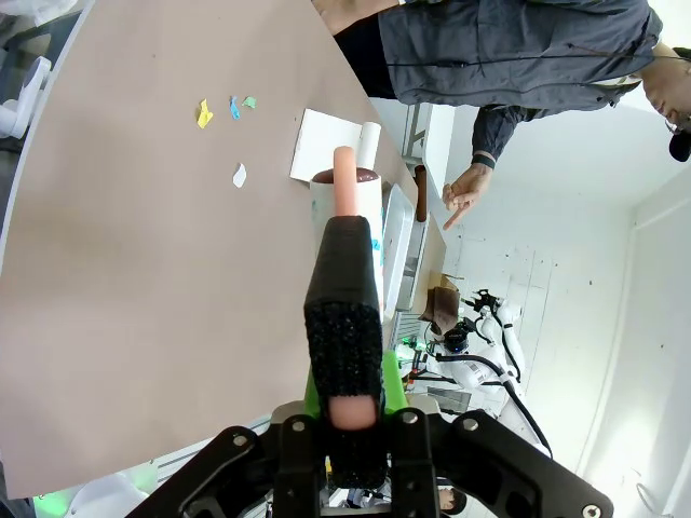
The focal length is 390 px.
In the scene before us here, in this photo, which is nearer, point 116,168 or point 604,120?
point 116,168

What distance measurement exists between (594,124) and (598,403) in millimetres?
2671

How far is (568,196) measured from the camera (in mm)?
3742

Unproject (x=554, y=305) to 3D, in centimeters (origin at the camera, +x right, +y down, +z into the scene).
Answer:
(209.4, 28.0, 369.6)

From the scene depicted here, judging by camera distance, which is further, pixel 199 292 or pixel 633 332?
pixel 633 332

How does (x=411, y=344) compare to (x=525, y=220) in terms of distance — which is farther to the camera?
(x=525, y=220)

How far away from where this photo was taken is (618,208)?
3.453 m

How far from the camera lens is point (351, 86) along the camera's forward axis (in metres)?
0.632

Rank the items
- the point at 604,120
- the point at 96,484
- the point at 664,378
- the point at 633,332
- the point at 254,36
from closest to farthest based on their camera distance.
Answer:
1. the point at 254,36
2. the point at 96,484
3. the point at 664,378
4. the point at 604,120
5. the point at 633,332

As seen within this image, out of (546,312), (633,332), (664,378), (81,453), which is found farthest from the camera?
(546,312)

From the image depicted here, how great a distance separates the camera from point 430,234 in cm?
255.3

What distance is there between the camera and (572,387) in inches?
136.33

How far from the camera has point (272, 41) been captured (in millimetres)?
400

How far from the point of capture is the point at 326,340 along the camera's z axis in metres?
0.094

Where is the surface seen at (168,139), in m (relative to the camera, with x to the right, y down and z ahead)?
(-0.163, -0.123, 0.304)

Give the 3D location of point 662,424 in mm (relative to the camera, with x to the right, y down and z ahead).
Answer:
(2137, 1007, 1958)

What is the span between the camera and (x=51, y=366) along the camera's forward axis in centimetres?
22.7

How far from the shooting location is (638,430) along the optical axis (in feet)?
7.546

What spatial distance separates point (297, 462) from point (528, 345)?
4157mm

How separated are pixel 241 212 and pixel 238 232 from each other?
24mm

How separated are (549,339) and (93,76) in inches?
164.61

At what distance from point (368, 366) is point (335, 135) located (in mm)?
484

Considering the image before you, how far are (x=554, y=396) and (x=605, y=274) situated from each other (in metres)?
1.370
